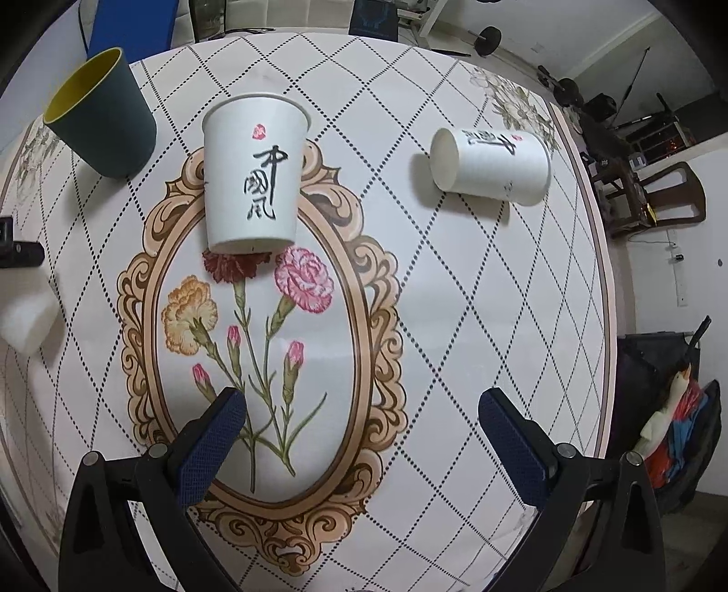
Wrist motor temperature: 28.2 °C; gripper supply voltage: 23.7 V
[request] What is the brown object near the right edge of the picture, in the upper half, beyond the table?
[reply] It is a chair.
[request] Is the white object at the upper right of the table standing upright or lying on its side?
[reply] Lying on its side
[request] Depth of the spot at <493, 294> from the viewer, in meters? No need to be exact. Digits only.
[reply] 0.22
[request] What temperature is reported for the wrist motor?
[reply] The wrist motor temperature is reported as 28.2 °C.
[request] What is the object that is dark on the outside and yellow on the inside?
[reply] A cup
